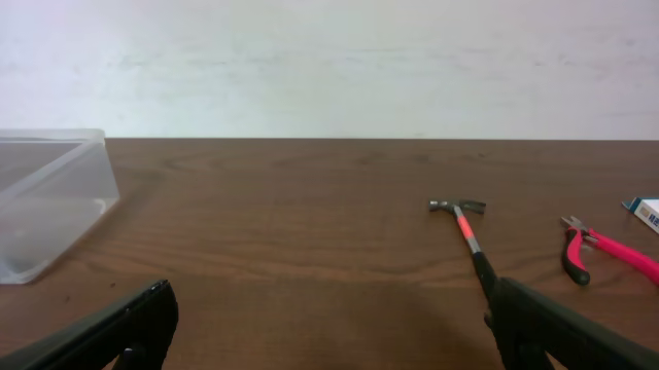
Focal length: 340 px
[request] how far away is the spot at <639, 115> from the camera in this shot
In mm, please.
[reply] Approximately 545 millimeters.
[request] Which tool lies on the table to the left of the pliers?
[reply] The hammer lies to the left of the pliers.
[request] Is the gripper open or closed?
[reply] The gripper is open.
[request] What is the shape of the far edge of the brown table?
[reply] A straight line
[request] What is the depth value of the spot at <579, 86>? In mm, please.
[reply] Around 529 millimeters.
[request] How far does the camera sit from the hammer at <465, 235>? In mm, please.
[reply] Roughly 361 millimeters.
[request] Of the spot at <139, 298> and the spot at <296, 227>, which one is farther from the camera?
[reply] The spot at <296, 227> lies farther out.
